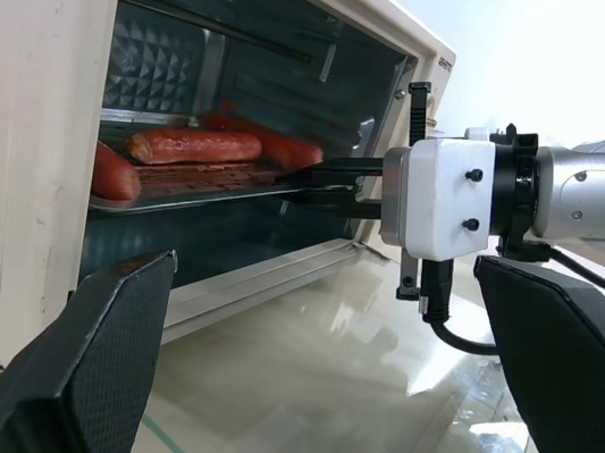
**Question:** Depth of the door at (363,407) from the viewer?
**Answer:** 24.9 cm

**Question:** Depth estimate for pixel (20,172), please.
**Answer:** 14.4 cm

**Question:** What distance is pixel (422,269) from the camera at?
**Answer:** 19.8 cm

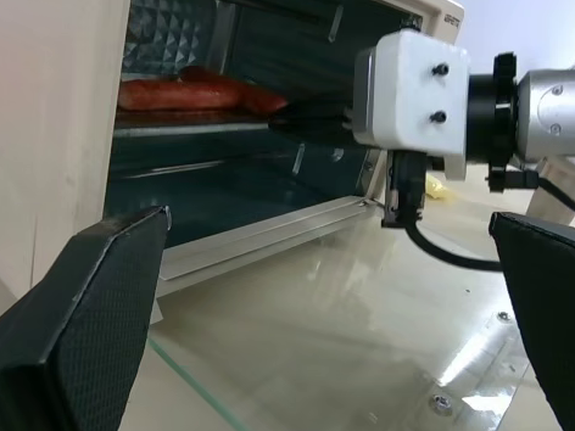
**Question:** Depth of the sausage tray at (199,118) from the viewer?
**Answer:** 31.1 cm

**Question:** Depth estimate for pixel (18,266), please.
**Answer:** 21.7 cm

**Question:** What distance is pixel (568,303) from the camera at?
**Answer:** 7.5 cm

